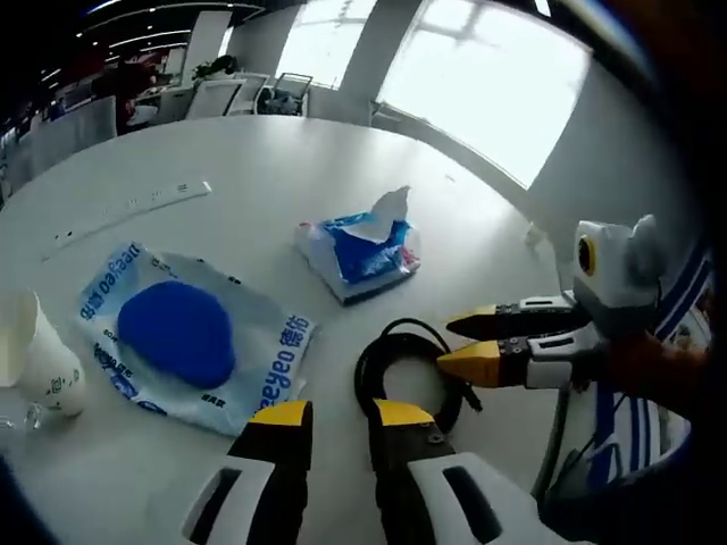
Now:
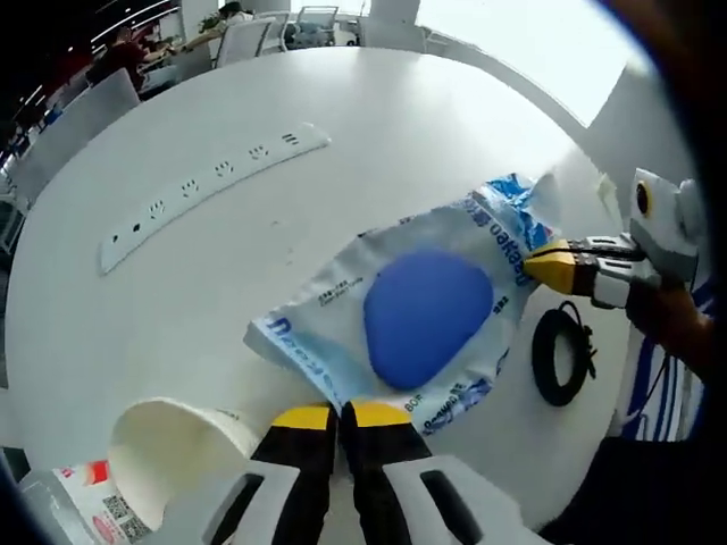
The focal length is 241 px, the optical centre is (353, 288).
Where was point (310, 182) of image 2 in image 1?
[178, 219]
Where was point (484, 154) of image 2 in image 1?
[347, 201]
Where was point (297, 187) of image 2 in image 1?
[167, 223]
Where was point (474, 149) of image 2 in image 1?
[337, 197]
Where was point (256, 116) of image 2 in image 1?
[172, 167]
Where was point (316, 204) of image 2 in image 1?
[173, 235]
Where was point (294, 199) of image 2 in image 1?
[162, 230]
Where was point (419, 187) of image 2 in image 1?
[256, 226]
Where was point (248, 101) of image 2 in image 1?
[175, 154]
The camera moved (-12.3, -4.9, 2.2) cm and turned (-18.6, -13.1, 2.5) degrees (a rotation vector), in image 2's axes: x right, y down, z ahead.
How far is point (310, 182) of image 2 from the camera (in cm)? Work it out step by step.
Match in image 1: (178, 219)
Lens distortion: too large to triangulate
Depth by eye ≈ 20.8 cm
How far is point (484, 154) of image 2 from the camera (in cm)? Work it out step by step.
Match in image 1: (347, 201)
Lens distortion: too large to triangulate
Depth by eye ≈ 25.2 cm
